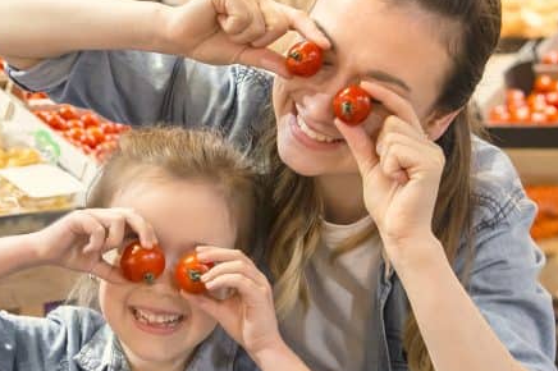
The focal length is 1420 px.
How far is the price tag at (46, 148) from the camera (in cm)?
276.2
